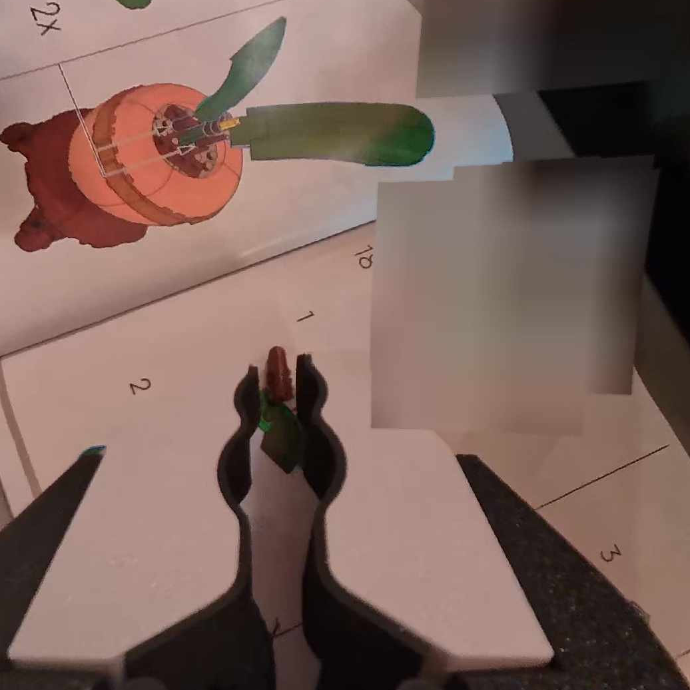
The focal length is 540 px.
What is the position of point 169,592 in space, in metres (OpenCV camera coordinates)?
(-0.023, 0.033, 0.065)

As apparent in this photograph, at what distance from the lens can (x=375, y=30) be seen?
20.3 centimetres

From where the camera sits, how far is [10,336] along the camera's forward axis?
0.464 feet

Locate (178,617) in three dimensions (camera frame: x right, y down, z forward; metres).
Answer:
(-0.021, 0.034, 0.061)

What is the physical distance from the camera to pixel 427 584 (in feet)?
0.23

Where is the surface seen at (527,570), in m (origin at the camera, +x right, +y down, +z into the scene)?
(0.024, 0.032, 0.074)

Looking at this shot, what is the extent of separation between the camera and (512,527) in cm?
8.1

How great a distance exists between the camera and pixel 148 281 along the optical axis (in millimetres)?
154

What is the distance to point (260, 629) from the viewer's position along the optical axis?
0.12 metres

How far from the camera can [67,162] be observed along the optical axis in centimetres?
16.5

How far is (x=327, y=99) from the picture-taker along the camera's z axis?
18.7cm

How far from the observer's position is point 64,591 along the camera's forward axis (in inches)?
2.49
